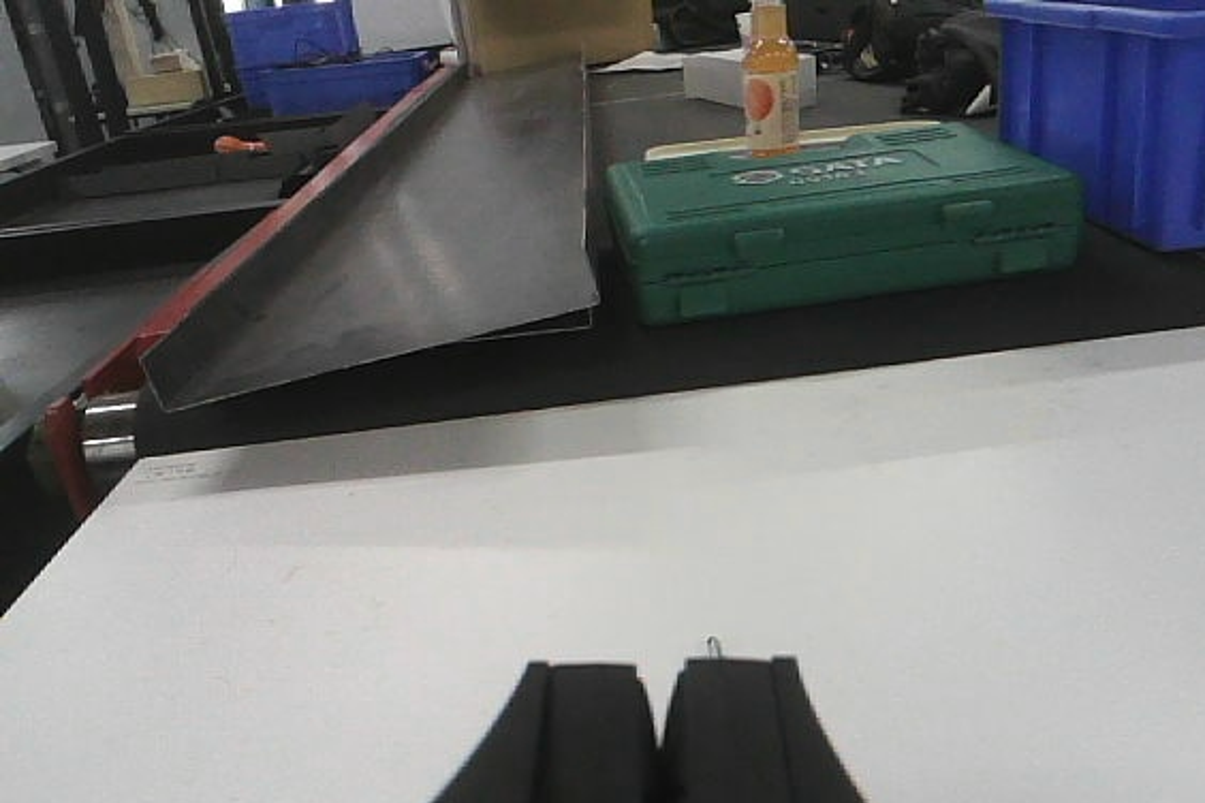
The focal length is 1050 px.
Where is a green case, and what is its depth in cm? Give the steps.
Location: (919, 203)
Endpoints: (621, 246), (1080, 187)
Apparent size = √((1080 - 621)² + (246 - 187)²) = 463 px
Physical size ≈ 34.2 cm
Distance from the camera = focal length · physical size / apparent size = 1050 · 34.2 / 463 = 77.6 cm
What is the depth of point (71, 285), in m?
1.54
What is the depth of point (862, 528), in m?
0.57
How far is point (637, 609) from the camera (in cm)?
52.2
